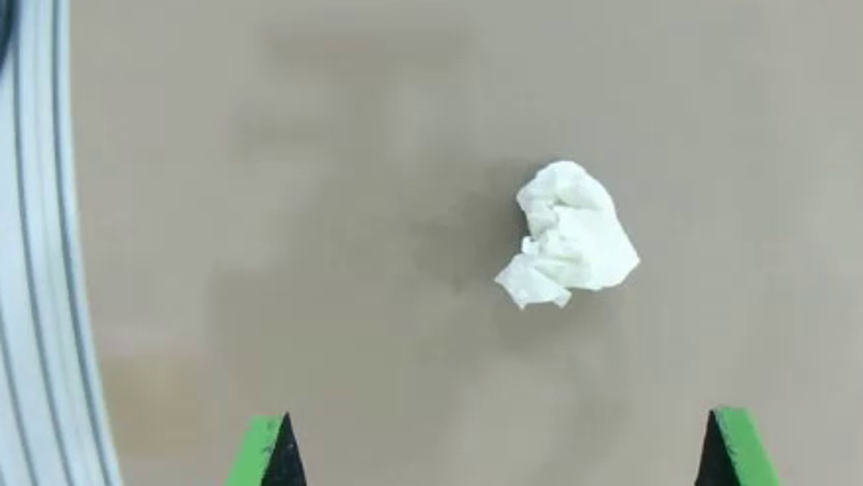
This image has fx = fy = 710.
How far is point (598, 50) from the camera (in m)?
0.293
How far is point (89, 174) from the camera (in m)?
0.255
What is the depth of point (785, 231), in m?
0.319
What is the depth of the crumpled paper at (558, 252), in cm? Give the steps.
Physical size ≈ 4.6 cm
Edge pixels: (526, 183), (577, 290)
Apparent size = √((577 − 526)² + (290 − 183)²) = 119 px
Depth = focal length × physical size / apparent size = 710 × 4.6 / 119 = 27.4 cm
